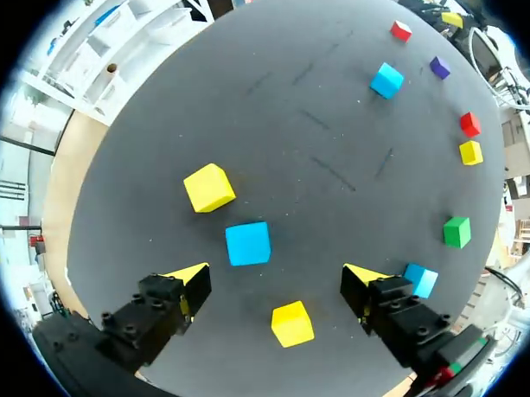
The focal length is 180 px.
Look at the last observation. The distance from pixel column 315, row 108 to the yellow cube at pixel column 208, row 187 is 13.1 cm.
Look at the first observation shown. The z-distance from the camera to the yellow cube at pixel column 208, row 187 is 14.0 cm.
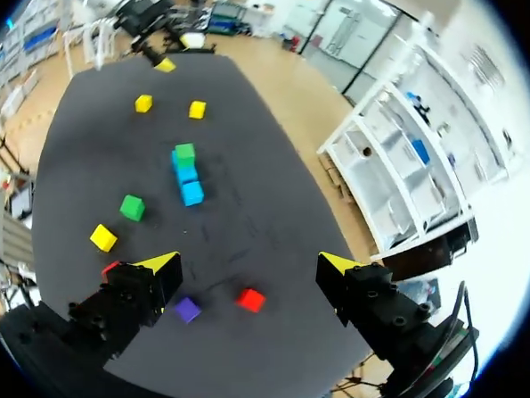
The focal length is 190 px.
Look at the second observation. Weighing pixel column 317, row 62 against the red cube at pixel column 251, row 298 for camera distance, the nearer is the red cube at pixel column 251, row 298.
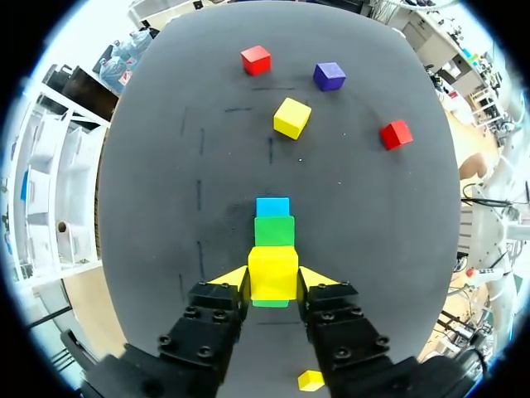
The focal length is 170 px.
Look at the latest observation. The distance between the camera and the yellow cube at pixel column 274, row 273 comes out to 10.0 cm.
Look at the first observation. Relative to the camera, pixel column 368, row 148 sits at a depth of 15.9 cm.
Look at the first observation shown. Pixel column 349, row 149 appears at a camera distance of 16.1 cm.
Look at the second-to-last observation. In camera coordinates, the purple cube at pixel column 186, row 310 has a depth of 23.1 cm.
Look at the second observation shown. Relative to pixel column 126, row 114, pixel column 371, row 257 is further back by 106.0 cm.
